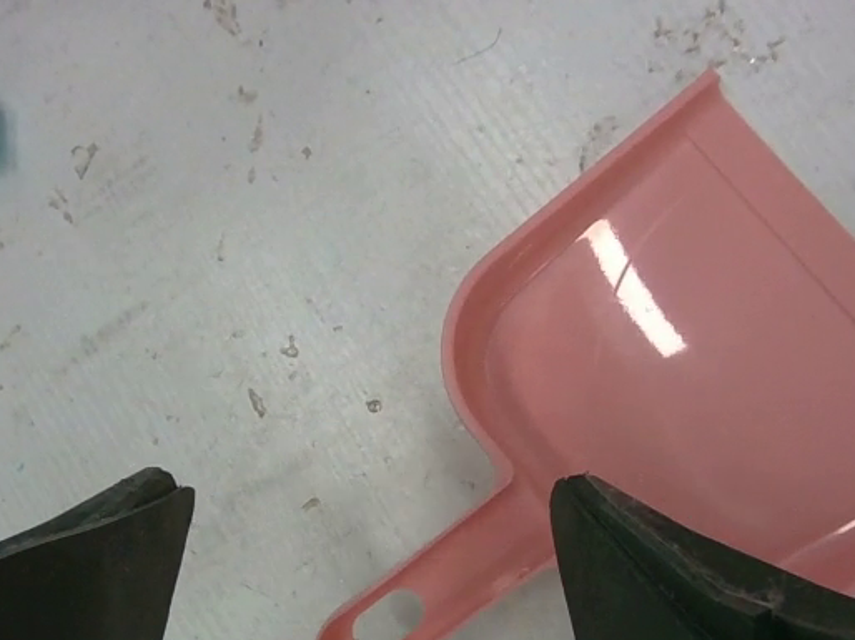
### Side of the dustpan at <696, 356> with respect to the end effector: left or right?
right

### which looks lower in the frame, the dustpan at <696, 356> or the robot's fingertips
the robot's fingertips

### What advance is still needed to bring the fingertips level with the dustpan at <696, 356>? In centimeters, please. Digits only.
7.3

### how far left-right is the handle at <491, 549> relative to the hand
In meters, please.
right by 0.036

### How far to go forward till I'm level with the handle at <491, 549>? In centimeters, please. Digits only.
2.0

